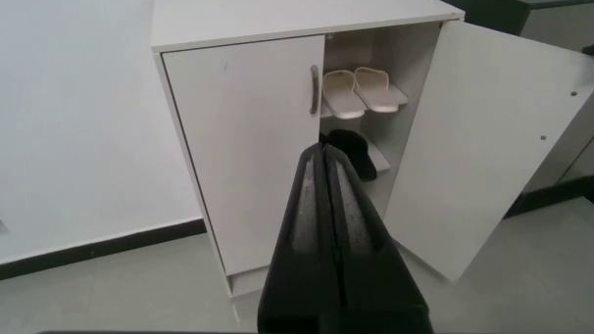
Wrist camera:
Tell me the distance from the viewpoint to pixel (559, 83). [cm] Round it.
58 cm
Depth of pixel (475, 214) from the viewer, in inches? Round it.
33 in
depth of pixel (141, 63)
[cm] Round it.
78 cm
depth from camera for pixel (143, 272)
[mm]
1122 mm
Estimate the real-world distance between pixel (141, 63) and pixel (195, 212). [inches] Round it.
22 in
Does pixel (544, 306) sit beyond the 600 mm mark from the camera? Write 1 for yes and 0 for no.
1
